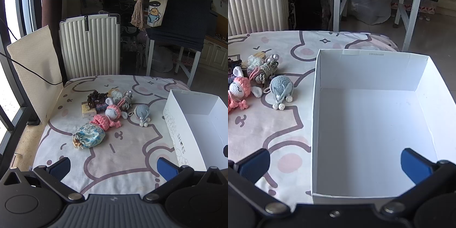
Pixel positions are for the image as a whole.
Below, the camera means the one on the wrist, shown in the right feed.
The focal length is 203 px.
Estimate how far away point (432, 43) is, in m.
1.093
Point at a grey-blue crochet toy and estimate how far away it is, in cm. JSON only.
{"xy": [280, 88], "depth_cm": 46.3}
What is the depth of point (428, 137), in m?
0.428
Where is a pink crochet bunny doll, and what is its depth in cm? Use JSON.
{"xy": [232, 95], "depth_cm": 45.7}
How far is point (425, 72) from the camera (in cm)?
46.8
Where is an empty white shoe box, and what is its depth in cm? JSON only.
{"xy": [375, 120], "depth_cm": 45.6}
